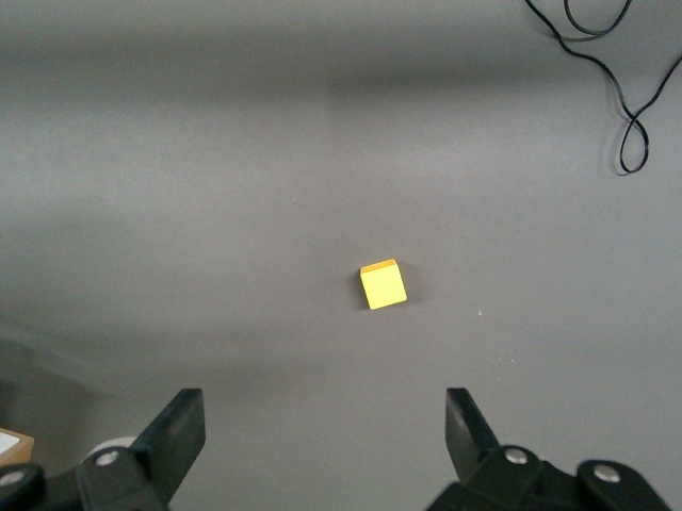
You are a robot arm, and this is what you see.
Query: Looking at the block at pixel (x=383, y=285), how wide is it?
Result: For the block at pixel (x=383, y=285), the width is 5.3 centimetres.
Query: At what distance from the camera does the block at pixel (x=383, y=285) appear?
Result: The block at pixel (x=383, y=285) sits 54.2 centimetres from the camera.
